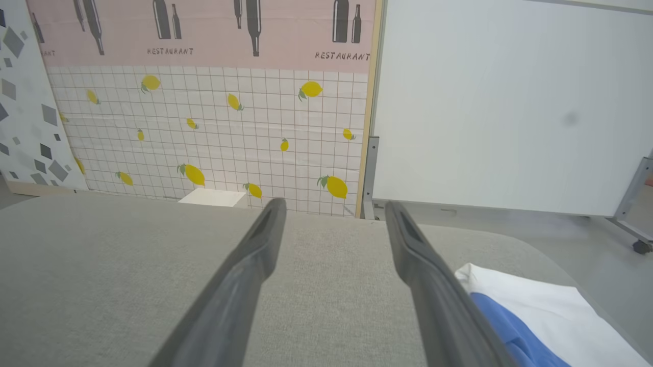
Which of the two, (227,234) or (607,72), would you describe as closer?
(227,234)

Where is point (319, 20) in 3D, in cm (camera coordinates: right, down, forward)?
(-2.2, -49.8, 77.0)

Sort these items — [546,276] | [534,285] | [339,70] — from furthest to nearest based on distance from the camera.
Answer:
[339,70]
[546,276]
[534,285]

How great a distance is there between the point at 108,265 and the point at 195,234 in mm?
113

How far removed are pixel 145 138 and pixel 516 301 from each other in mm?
1223

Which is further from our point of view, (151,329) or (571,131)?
(571,131)

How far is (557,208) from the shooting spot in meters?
1.071

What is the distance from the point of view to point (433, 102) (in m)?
0.963

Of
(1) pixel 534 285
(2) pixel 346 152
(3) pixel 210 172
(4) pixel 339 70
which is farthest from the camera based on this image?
(3) pixel 210 172

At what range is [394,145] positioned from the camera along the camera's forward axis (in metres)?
1.047

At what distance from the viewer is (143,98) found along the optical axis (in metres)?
0.930

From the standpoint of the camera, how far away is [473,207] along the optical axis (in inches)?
44.10

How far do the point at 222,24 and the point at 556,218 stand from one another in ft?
5.127

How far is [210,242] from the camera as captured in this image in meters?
0.383

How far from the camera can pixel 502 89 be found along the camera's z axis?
916 mm

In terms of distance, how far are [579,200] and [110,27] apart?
1.938 m

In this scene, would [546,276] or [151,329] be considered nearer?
[151,329]

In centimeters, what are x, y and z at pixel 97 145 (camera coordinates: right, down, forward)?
(-97.4, -15.7, 104.3)

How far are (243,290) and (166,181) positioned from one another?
3.936 ft

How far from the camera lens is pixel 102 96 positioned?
3.110 ft

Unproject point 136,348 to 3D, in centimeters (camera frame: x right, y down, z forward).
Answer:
(-18.3, 16.0, 23.4)

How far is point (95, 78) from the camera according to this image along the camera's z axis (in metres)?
0.921

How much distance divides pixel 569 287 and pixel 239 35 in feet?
3.242
